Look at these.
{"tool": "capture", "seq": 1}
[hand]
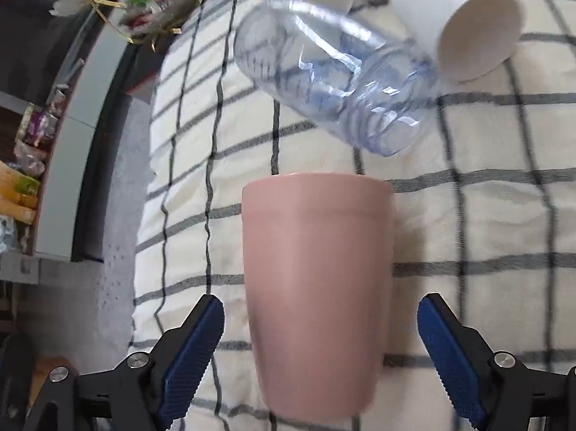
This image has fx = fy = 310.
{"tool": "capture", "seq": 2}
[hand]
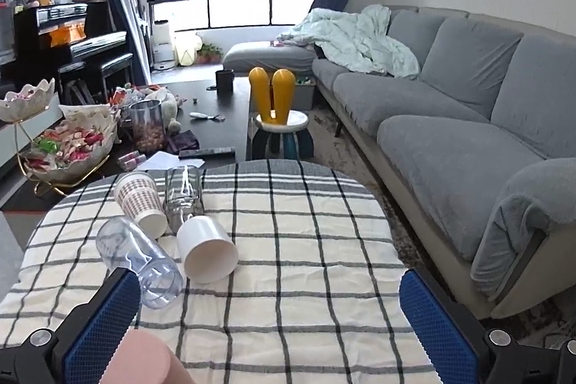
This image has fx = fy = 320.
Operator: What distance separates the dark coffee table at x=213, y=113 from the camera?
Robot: Its depth is about 119.1 centimetres.
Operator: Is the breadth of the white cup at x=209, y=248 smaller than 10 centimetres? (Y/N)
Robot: Y
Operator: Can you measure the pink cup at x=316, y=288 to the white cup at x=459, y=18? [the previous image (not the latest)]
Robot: Straight line: 14.2 centimetres.
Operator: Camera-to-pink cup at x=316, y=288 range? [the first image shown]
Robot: It's about 11.5 centimetres away.
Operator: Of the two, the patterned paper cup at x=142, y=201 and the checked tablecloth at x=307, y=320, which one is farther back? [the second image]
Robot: My answer is the patterned paper cup.
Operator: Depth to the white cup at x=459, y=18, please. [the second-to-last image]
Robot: The camera is 11.2 centimetres from the white cup at x=459, y=18.
